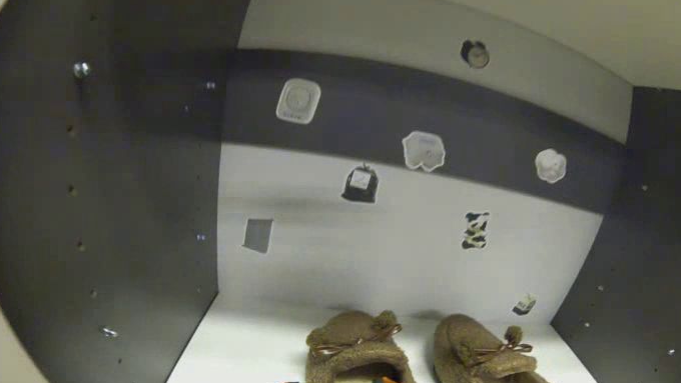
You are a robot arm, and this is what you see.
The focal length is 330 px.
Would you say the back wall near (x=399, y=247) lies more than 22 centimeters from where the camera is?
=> yes
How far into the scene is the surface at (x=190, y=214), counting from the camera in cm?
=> about 27.1 centimeters
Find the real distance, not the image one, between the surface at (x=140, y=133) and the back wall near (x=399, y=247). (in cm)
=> about 28.8 centimeters
